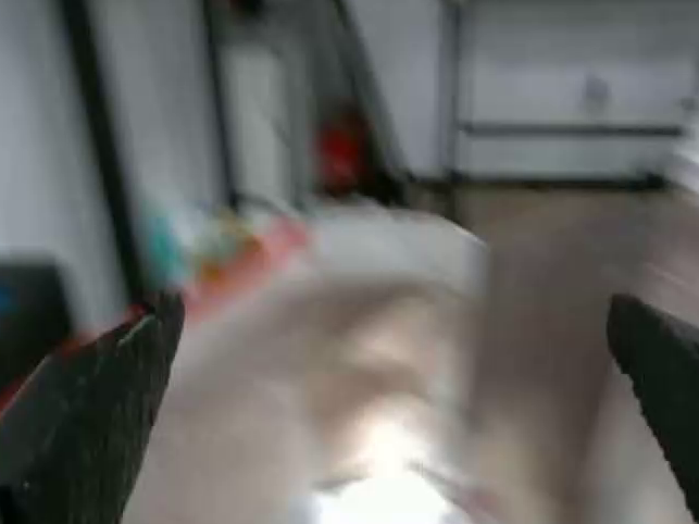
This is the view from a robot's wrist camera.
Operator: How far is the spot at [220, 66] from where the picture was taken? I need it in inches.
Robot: 48.5in
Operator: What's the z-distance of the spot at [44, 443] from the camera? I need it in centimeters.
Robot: 7.3cm
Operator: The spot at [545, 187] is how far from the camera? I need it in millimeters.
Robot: 2782mm
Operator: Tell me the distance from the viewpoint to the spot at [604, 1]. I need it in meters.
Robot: 2.600m
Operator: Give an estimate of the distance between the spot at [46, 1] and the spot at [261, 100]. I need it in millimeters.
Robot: 916mm
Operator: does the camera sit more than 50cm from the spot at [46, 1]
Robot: yes
